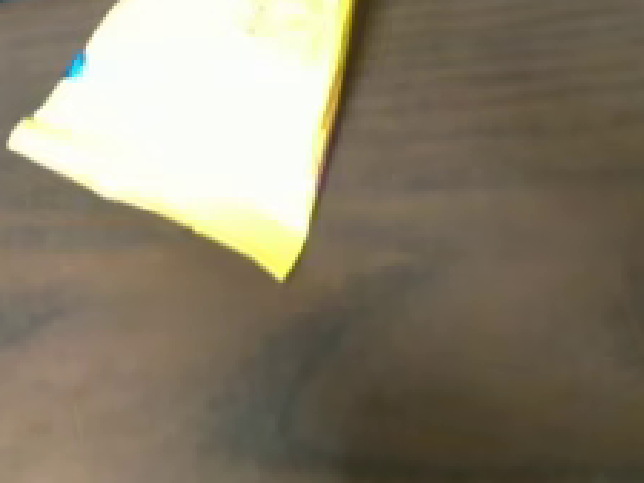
Question: How far from the camera would you say the surface at (330,38) is in centimetres? Answer in JSON.
Answer: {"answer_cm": 21.5}

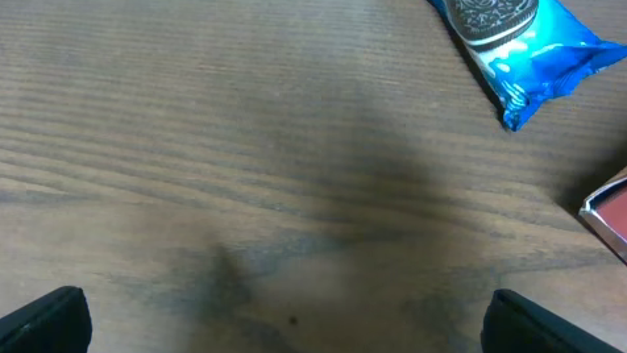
Question: How far from the camera would you say the surface at (28,298) is in centimetres? Answer in JSON.
Answer: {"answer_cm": 17.3}

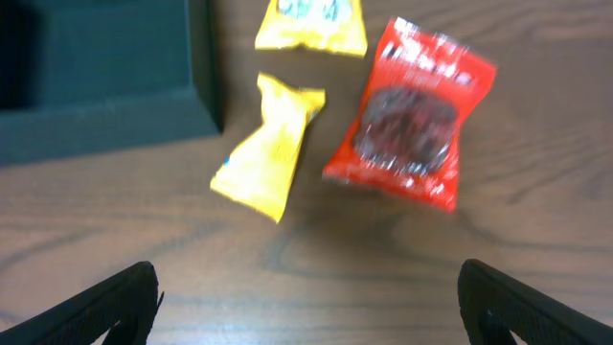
Question: How far from the camera would you say the surface at (159,58) is in centimetres? Answer in JSON.
Answer: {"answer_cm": 31.9}

